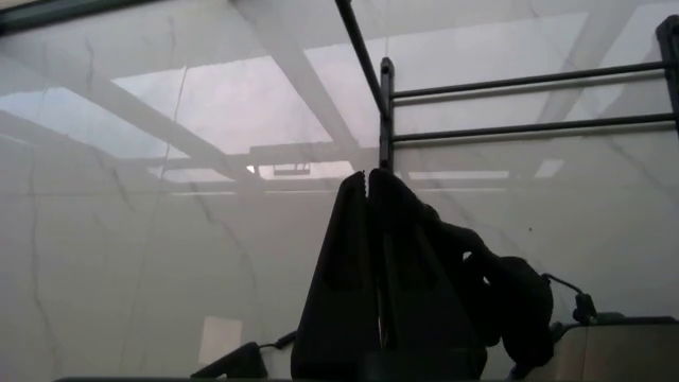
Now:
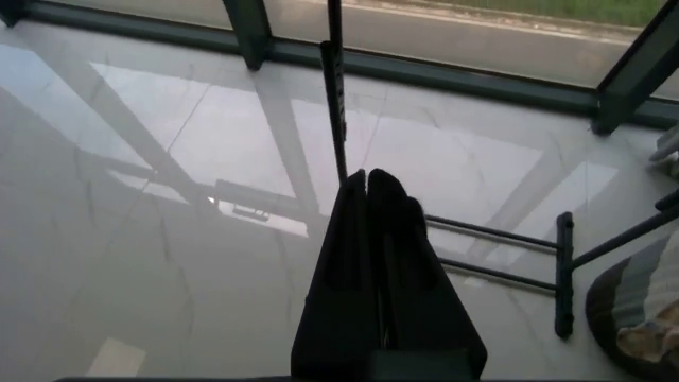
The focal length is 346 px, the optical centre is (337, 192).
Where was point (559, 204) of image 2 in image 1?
[655, 14]
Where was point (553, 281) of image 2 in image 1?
[668, 109]
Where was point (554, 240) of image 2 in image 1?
[658, 58]
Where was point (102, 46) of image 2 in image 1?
[80, 36]
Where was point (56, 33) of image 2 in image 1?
[36, 40]
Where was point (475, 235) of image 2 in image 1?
[548, 87]
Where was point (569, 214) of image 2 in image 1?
[674, 18]
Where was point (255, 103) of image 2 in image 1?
[247, 34]
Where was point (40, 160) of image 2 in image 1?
[60, 165]
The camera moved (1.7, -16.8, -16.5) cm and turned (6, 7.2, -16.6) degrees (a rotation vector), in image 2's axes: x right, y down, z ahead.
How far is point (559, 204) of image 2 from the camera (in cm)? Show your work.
Same point in image 1: (655, 14)
Lens distortion: small
Without the rotation = (655, 14) rotated by (-6, -7.2, 16.6) degrees = (602, 150)
Shift in y = 150 - 204 = -54 px
Pixels from centre = 150 - 192 = -42 px
Depth = (focal length * move down - pixels from centre * move ahead) / shift = (346 * (-16.8) - (-42) * (-16.5)) / (-54) = (-5812.8 - 693) / (-54) = -6505.8 / (-54) = 120.5 cm
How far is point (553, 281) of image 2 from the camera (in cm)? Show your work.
Same point in image 1: (668, 109)
Lens distortion: small
Without the rotation = (668, 109) rotated by (-6, -7.2, 16.6) degrees = (596, 234)
Shift in y = 234 - 281 = -47 px
Pixels from centre = 234 - 192 = 42 px
Depth = (focal length * move down - pixels from centre * move ahead) / shift = (346 * (-16.8) - 42 * (-16.5)) / (-47) = (-5812.8 - (-693)) / (-47) = -5119.8 / (-47) = 108.9 cm
